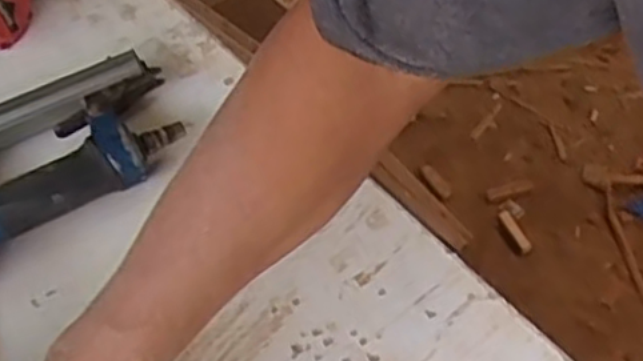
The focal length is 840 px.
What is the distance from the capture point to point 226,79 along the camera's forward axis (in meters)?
0.594

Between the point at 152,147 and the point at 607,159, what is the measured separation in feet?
3.721

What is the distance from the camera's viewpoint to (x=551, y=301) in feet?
4.357

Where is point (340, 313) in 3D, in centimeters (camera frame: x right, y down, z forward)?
(1.1, 7.3, 47.2)

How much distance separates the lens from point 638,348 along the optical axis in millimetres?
1250

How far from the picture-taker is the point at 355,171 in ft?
1.276

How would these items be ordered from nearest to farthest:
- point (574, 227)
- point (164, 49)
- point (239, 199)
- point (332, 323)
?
point (239, 199) < point (332, 323) < point (164, 49) < point (574, 227)

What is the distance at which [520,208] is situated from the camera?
1.438 meters

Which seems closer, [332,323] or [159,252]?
[159,252]

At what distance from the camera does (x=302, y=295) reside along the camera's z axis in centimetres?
48.1

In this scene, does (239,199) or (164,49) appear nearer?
(239,199)

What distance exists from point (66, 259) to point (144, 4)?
237 mm

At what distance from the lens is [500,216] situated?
1428mm

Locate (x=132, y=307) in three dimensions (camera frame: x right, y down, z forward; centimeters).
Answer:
(-8.3, 5.5, 38.1)

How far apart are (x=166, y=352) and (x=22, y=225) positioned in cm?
16.9

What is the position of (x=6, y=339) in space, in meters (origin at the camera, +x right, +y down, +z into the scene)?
(-0.175, 0.088, 0.485)

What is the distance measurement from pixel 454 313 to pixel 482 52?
7.23 inches

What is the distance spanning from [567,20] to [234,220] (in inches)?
6.45

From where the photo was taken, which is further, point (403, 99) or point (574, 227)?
point (574, 227)

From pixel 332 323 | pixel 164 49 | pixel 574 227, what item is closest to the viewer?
pixel 332 323

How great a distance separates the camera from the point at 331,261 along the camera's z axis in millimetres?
490

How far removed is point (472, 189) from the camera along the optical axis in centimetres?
144.6

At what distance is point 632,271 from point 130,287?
43.63 inches
